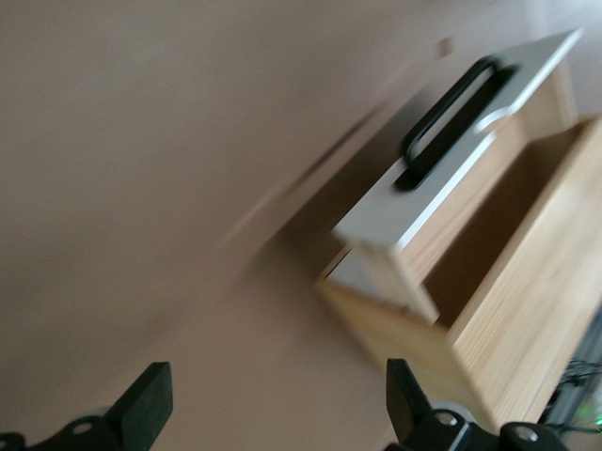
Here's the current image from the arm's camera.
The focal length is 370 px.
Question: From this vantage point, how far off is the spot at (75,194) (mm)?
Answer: 315 mm

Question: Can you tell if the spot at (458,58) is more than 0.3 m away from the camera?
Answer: yes

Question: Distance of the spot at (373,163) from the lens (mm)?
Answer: 505 mm

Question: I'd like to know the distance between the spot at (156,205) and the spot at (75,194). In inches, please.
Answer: 2.7 in

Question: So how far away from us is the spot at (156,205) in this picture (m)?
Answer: 0.354 m

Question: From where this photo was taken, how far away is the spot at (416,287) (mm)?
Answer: 315 mm

